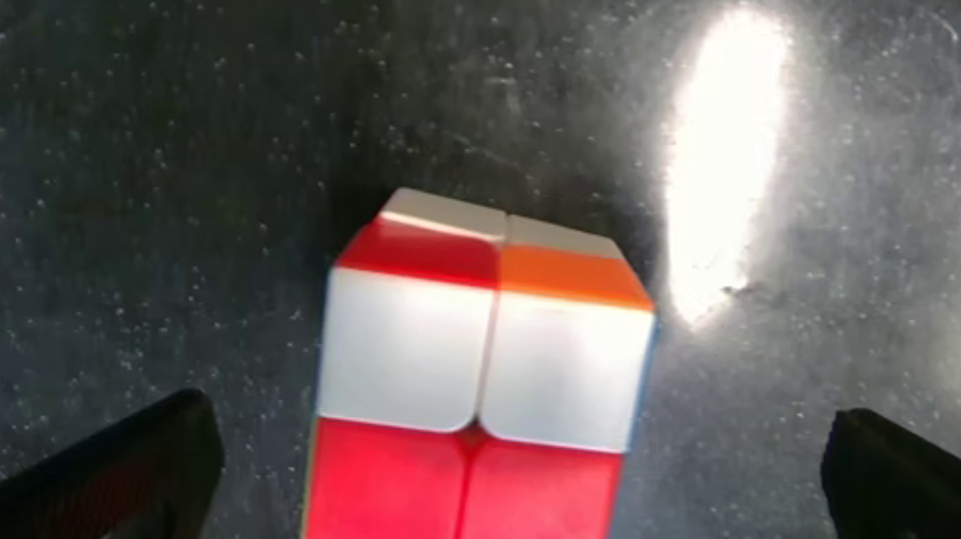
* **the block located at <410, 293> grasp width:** 2.7 centimeters.
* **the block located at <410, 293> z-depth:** 10.6 centimeters.
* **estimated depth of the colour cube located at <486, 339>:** 10.8 centimeters.
